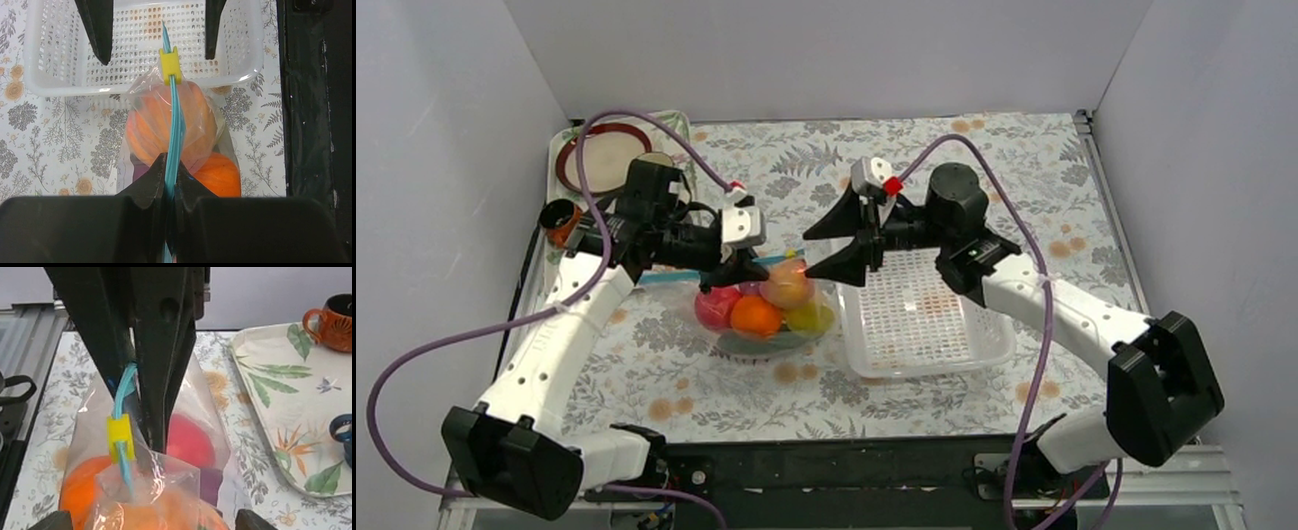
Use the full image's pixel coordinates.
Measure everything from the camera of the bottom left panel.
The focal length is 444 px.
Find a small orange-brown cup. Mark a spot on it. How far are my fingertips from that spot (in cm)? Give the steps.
Where the fingertips would meet: at (152, 521), depth ~ 14.9 cm
Small orange-brown cup: at (347, 321), depth ~ 57.8 cm
Ahead = object depth - fingertip depth = 57.8 - 14.9 = 42.9 cm
Right of the fingertips ~ 25.3 cm
Down from the fingertips ~ -20.7 cm
Distance = sqrt(ahead**2 + right**2 + down**2) = sqrt(42.9**2 + 25.3**2 + (-20.7)**2) = 53.9 cm
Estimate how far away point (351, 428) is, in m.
0.459
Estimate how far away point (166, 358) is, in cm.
18.0
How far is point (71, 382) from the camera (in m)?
0.614
